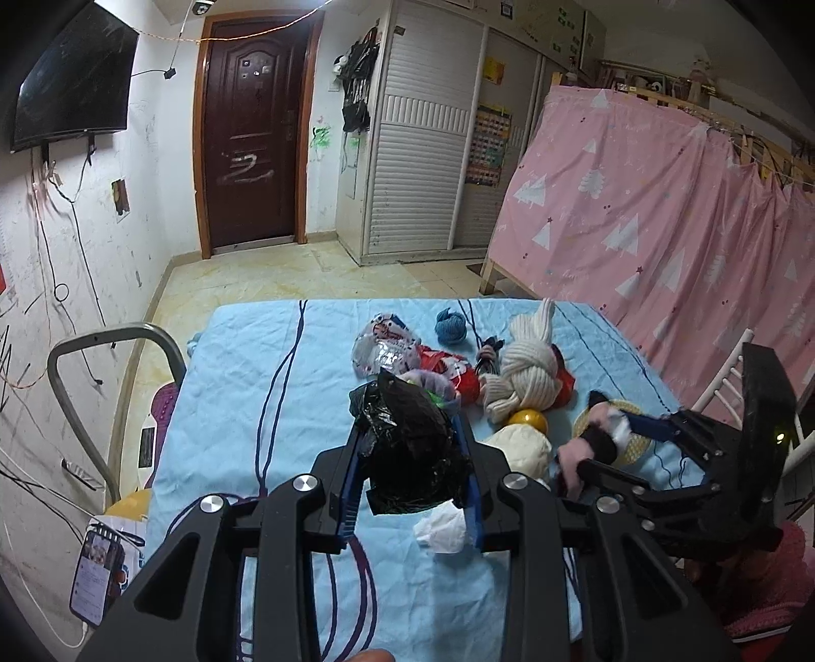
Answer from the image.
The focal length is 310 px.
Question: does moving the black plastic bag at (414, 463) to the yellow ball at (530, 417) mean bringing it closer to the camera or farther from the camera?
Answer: Farther

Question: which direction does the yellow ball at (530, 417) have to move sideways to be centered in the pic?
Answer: Left

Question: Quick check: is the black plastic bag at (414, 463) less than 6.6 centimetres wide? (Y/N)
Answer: Y

